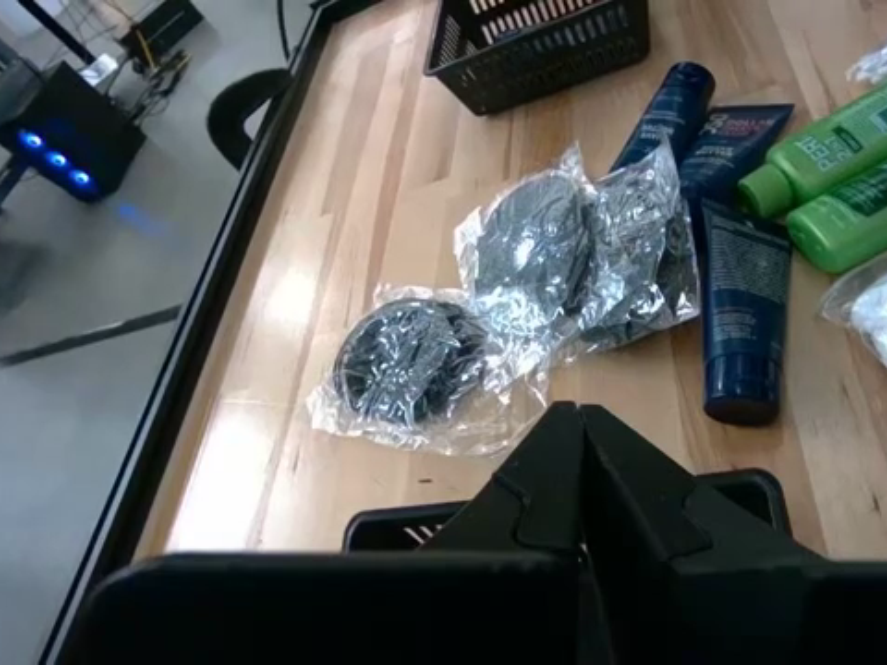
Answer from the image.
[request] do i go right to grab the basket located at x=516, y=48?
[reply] No
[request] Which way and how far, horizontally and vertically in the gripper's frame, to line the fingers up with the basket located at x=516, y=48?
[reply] In the gripper's own frame, pointing the fingers straight at the basket located at x=516, y=48 calls for a shift of 0.016 m left and 0.099 m up.
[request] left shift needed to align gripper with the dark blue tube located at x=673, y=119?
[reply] No
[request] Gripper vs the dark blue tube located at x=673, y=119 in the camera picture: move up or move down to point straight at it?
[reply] It has to go up to point at the dark blue tube located at x=673, y=119.
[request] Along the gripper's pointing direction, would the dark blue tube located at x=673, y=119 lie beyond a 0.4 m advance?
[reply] No
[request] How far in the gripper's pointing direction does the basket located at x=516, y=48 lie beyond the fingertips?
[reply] 0.325 m forward.
